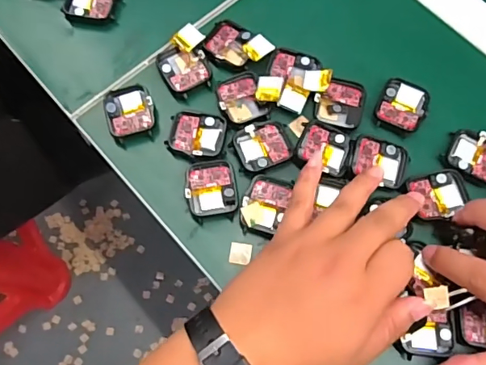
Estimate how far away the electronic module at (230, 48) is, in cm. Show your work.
Edges: (206, 36), (248, 59)
True size ≈ 4.1 cm
Size in pixels = √((248 - 206)² + (59 - 36)²) = 48 px
Focal length ≈ 480 px
Distance = focal length · true size / size in pixels = 480 · 4.1 / 48 = 41.0 cm
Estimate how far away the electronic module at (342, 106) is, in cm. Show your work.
Edges: (313, 100), (364, 100)
True size ≈ 4.2 cm
Size in pixels = 364 - 313 = 51 px
Distance = focal length · true size / size in pixels = 480 · 4.2 / 51 = 39.5 cm
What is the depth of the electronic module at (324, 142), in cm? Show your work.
Edges: (298, 140), (347, 160)
True size ≈ 4.1 cm
Size in pixels = √((347 - 298)² + (160 - 140)²) = 53 px
Distance = focal length · true size / size in pixels = 480 · 4.1 / 53 = 37.1 cm
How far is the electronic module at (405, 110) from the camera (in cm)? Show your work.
Edges: (413, 83), (393, 131)
True size ≈ 4.2 cm
Size in pixels = √((413 - 393)² + (131 - 83)²) = 52 px
Distance = focal length · true size / size in pixels = 480 · 4.2 / 52 = 38.8 cm
